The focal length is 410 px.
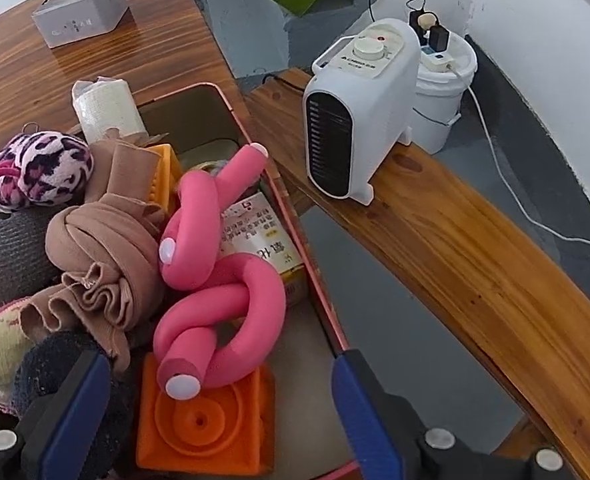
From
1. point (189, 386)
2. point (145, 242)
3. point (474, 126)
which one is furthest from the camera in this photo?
point (474, 126)

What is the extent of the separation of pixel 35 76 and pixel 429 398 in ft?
3.17

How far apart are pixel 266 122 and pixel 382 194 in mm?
261

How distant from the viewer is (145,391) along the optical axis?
0.514 feet

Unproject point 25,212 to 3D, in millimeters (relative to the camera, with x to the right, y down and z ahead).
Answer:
(-143, -16, 185)

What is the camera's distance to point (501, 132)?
47.18 inches

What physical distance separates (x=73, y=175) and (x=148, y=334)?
3.40 inches

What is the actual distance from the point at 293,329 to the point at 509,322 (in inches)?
17.56

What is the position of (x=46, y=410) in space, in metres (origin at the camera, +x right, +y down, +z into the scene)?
(-0.056, 0.040, 0.075)

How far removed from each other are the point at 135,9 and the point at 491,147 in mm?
1134

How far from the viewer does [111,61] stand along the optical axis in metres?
0.39

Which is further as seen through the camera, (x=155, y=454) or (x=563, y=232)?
(x=563, y=232)

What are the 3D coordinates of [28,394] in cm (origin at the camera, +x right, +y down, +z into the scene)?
(-9.1, 5.5, 11.4)

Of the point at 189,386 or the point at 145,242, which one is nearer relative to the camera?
the point at 189,386

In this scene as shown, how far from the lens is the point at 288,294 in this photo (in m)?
0.20

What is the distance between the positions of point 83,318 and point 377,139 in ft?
1.63

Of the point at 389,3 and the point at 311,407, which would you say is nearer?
the point at 311,407

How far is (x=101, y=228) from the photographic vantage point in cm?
16.1

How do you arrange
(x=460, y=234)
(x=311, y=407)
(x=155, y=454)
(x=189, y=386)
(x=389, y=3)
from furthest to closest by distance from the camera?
(x=389, y=3) > (x=460, y=234) > (x=311, y=407) > (x=155, y=454) > (x=189, y=386)

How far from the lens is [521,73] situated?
1.02 meters

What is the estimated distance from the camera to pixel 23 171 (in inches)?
6.71

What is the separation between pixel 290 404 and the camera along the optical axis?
200mm

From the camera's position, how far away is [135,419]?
156 mm
